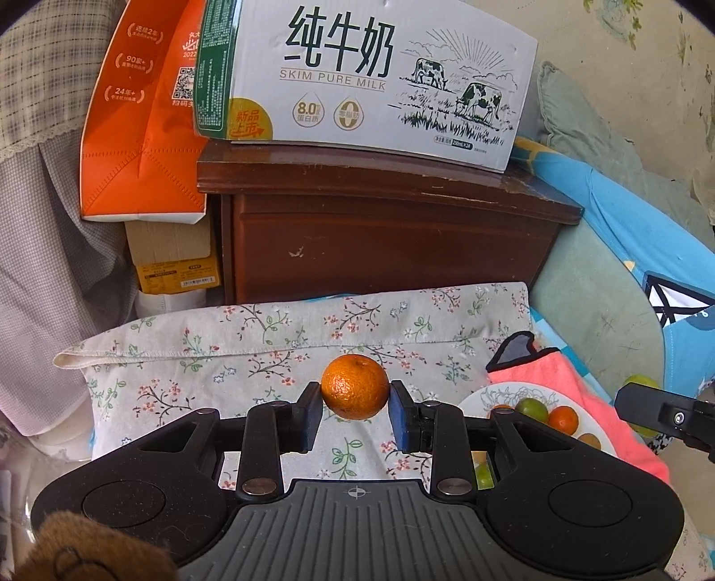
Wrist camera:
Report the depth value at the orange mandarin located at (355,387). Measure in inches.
5.6
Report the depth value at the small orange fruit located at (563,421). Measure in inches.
10.3
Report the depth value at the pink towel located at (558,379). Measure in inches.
12.5
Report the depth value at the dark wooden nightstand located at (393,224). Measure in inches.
13.3
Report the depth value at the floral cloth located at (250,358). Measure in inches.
12.3
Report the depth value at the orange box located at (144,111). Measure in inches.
11.2
